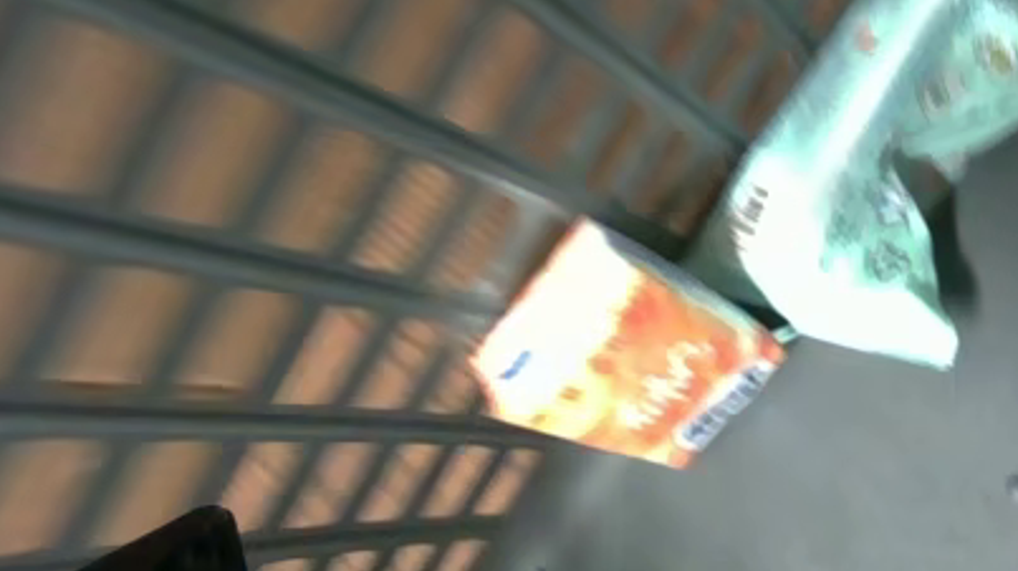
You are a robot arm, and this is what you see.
Q1. Up or down in the image: which way must the pale green packet at (961,49) move to reach the orange carton at (622,360)?
A1. Down.

Q2. Is the orange carton at (622,360) wider than what fits between fingers that open to 1.3 inches?
A2. Yes.

Q3. Which horizontal direction in the frame leads the orange carton at (622,360) to the pale green packet at (961,49)?
A3. Right.

